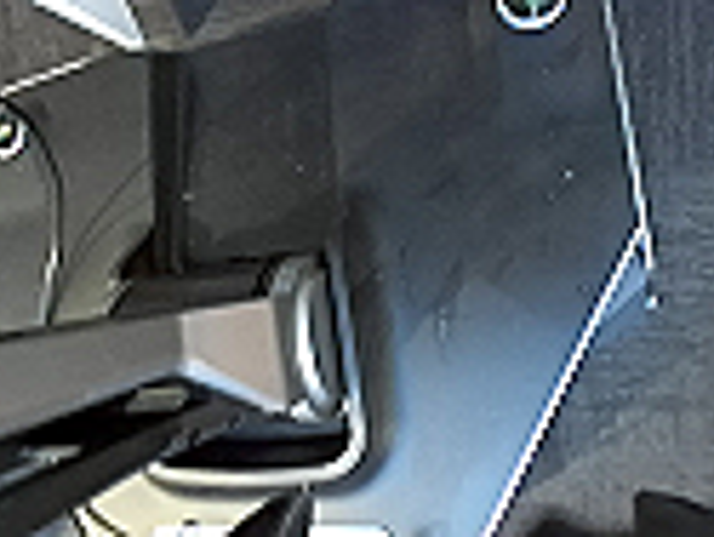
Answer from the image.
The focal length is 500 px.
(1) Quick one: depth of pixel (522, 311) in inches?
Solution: about 14.7in
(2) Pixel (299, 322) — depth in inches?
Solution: about 13.6in
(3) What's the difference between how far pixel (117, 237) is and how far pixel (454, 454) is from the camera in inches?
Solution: about 4.8in
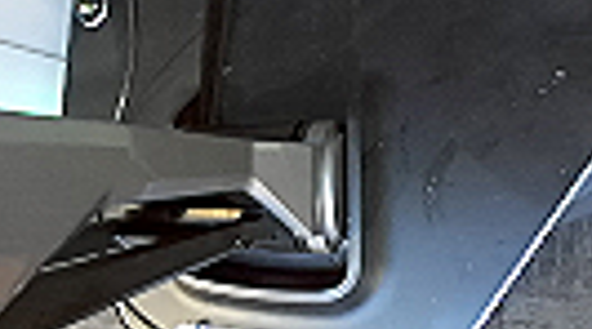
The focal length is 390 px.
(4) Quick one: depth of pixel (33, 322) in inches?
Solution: about 5.1in
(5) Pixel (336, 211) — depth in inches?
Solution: about 13.3in
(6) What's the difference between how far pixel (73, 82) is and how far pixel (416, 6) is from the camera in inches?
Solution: about 5.9in
